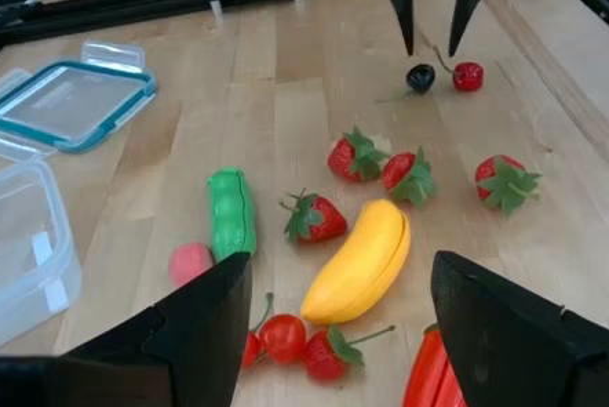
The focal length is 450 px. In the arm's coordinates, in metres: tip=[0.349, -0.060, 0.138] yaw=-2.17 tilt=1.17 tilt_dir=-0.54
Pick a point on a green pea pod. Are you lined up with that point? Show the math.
Green pea pod: at (234, 236)
Spot straight below the gripper: below the picture
Offset right in the picture ≈ -0.072 m
Offset up in the picture ≈ 0.123 m
Picture right, in the arm's axes = (cos(yaw), sin(yaw)) = (cos(-2.17), sin(-2.17)) = (-0.564, -0.826)
Picture up, in the arm's axes = (-sin(yaw), cos(yaw)) = (0.826, -0.564)
Move = offset right * picture right + offset up * picture up = -0.072 * (-0.564, -0.826) + 0.123 * (0.826, -0.564) = (0.142, -0.010) m
Goal = tip + move = (0.349, -0.060) + (0.142, -0.010) = (0.491, -0.070) m
Distance to move = sqrt(0.142^2 + (-0.010)^2) = 0.142 m
Lined up (within 0.02 m)? 0.142 >= 0.02, so no
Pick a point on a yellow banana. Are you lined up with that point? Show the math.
Yellow banana: at (357, 276)
Spot straight below the gripper: below the picture
Offset right in the picture ≈ 0.003 m
Offset up in the picture ≈ 0.082 m
Picture right, in the arm's axes = (cos(yaw), sin(yaw)) = (cos(-2.17), sin(-2.17)) = (-0.564, -0.826)
Picture up, in the arm's axes = (-sin(yaw), cos(yaw)) = (0.826, -0.564)
Move = offset right * picture right + offset up * picture up = 0.003 * (-0.564, -0.826) + 0.082 * (0.826, -0.564) = (0.066, -0.049) m
Goal = tip + move = (0.349, -0.060) + (0.066, -0.049) = (0.415, -0.109) m
Distance to move = sqrt(0.066^2 + (-0.049)^2) = 0.082 m
Lined up (within 0.02 m)? 0.082 >= 0.02, so no
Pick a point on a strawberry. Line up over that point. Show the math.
Strawberry: at (507, 184)
Spot straight below the gripper: below the picture
Offset right in the picture ≈ 0.102 m
Offset up in the picture ≈ 0.143 m
Picture right, in the arm's axes = (cos(yaw), sin(yaw)) = (cos(-2.17), sin(-2.17)) = (-0.564, -0.826)
Picture up, in the arm's axes = (-sin(yaw), cos(yaw)) = (0.826, -0.564)
Move = offset right * picture right + offset up * picture up = 0.102 * (-0.564, -0.826) + 0.143 * (0.826, -0.564) = (0.061, -0.165) m
Goal = tip + move = (0.349, -0.060) + (0.061, -0.165) = (0.410, -0.225) m
Distance to move = sqrt(0.061^2 + (-0.165)^2) = 0.176 m
Lined up to begin with (within 0.02 m)? 0.176 >= 0.02, so no
